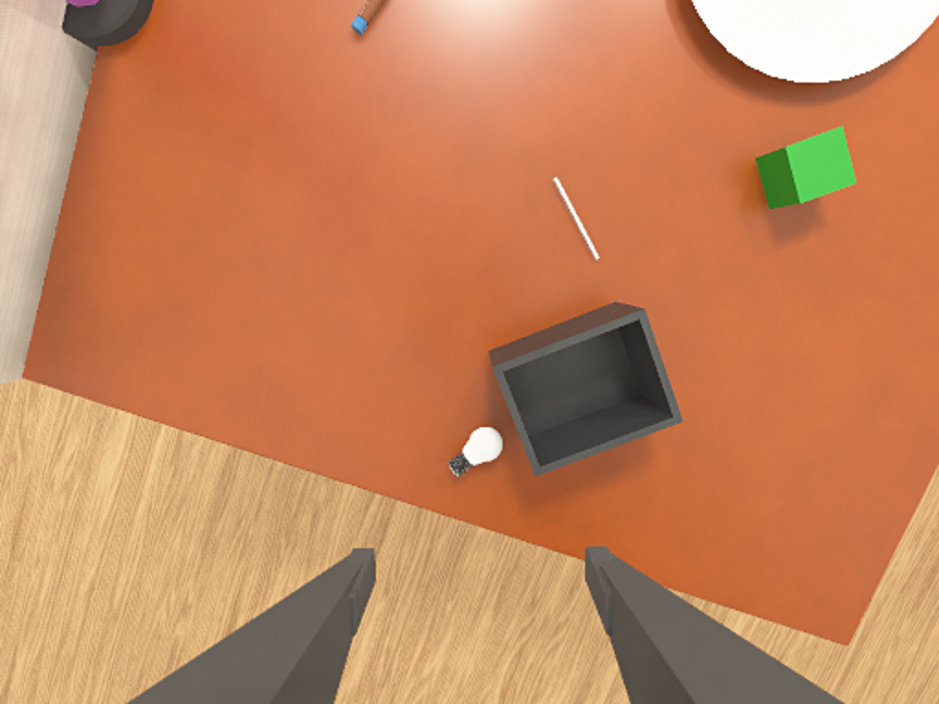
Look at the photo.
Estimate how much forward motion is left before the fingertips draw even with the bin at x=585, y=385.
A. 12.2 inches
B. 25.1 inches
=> A
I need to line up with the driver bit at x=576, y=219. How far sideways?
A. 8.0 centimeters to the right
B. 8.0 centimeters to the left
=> A
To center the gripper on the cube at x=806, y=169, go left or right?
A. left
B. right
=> B
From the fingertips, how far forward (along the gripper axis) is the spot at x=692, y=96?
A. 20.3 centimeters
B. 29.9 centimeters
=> B
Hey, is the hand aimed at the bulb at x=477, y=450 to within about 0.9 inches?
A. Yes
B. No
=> B
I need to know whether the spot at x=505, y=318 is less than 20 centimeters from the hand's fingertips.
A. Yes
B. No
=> B
